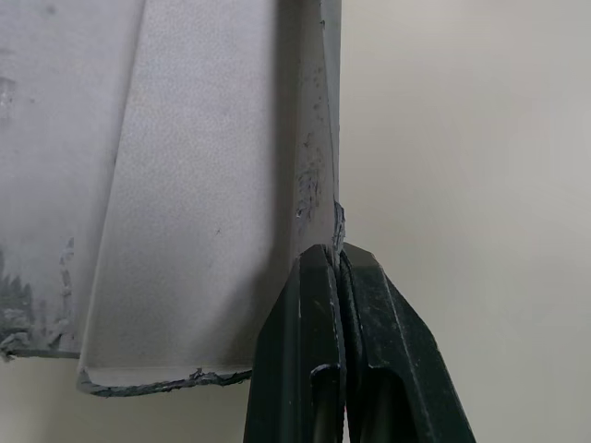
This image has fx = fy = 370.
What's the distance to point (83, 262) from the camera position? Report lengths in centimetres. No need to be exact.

10 cm from the camera.

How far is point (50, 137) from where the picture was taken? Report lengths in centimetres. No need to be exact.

Roughly 11 cm.

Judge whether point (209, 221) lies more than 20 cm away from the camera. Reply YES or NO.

NO

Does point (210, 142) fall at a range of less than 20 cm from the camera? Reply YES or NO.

YES

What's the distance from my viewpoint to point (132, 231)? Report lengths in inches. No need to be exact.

About 4 in from the camera.

